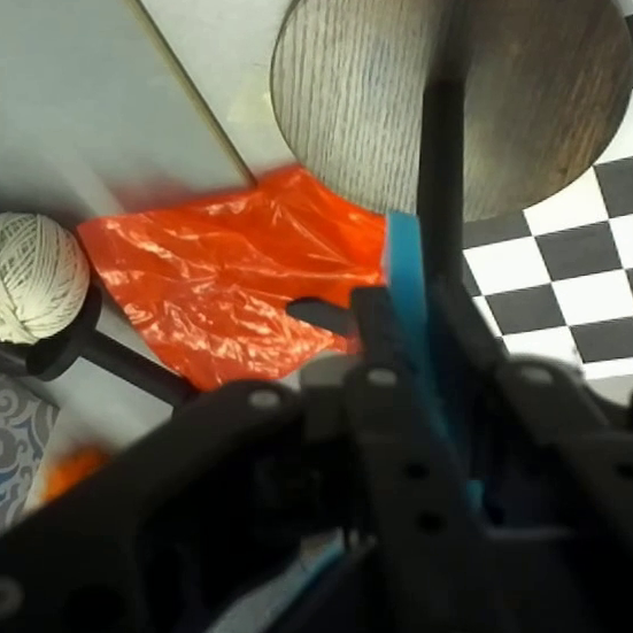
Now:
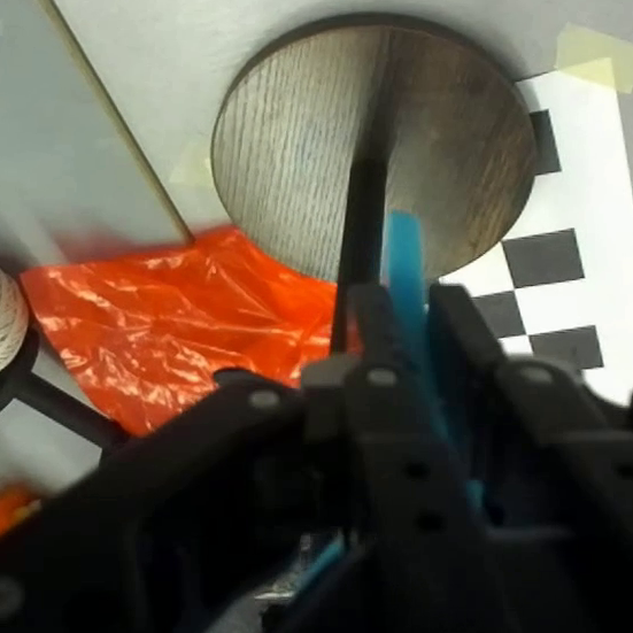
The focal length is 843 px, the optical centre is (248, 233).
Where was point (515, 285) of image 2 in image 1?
[609, 214]
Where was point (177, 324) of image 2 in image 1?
[243, 273]
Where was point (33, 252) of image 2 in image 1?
[90, 203]
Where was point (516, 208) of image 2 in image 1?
[610, 127]
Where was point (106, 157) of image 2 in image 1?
[159, 98]
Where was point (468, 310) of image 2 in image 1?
on the gripper
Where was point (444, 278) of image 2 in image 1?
[528, 210]
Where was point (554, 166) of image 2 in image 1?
out of view
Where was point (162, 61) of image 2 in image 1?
out of view
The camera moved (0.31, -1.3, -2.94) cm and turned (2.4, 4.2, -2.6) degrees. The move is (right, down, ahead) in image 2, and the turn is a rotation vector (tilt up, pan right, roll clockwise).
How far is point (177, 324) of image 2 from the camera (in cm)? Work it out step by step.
Match in image 1: (243, 273)
Lens distortion: small
Corrected for the turn = (243, 273) rotated by (-2.4, -4.2, 2.6) degrees = (178, 307)
Disparity in y = 307 − 324 = -17 px
Pixels from centre = 307 − 233 = 74 px
Depth = (focal length × move down − pixels from centre × move ahead) / disparity = (843 × (-1.3) − 74 × (-2.94)) / (-17) = (-1095.9 − (-217.56)) / (-17) = -878.34 / (-17) = 51.7 cm
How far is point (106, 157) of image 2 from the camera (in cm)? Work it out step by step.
Match in image 1: (159, 98)
Lens distortion: small
Corrected for the turn = (159, 98) rotated by (-2.4, -4.2, 2.6) degrees = (102, 127)
Disparity in y = 127 − 157 = -30 px
Pixels from centre = 127 − 233 = -106 px
Depth = (focal length × move down − pixels from centre × move ahead) / disparity = (843 × (-1.3) − (-106) × (-2.94)) / (-30) = (-1095.9 − 311.64) / (-30) = -1407.54 / (-30) = 46.9 cm
